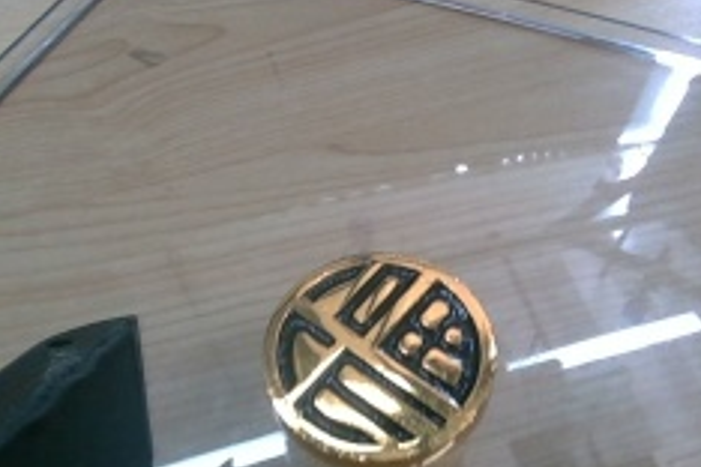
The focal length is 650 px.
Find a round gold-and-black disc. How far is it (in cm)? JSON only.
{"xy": [381, 354], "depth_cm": 9.5}
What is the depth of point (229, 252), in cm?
14.0
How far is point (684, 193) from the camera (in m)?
0.15
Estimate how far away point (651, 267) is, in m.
0.14
